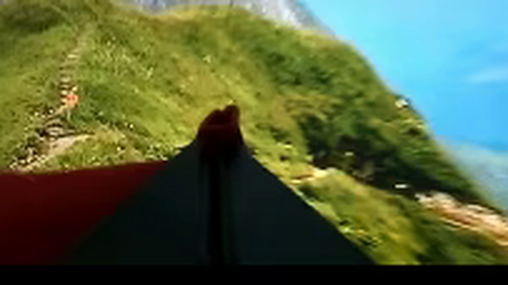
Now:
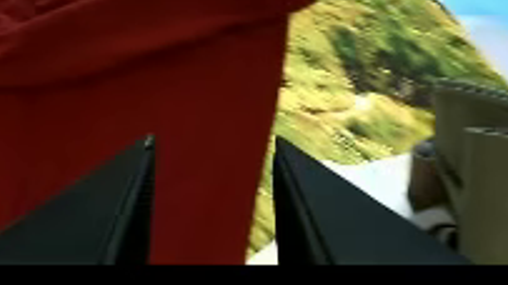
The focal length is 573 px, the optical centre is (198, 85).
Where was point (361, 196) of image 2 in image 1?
on the gripper
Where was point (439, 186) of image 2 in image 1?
out of view
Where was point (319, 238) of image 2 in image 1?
on the gripper
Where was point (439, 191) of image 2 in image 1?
out of view
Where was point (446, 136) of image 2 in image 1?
out of view
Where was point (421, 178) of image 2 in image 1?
out of view
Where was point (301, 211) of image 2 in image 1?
on the gripper
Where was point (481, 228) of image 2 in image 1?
out of view
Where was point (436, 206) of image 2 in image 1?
out of view
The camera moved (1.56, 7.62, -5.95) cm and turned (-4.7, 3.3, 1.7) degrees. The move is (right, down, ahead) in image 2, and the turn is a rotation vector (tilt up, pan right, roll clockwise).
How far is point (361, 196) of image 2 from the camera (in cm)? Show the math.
Same point in image 1: it moves with the camera, so can't triangulate
Depth by eye ≈ 12.5 cm
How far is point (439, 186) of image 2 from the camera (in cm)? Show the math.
Same point in image 1: out of view, so can't triangulate
Depth by eye ≈ 38.1 cm
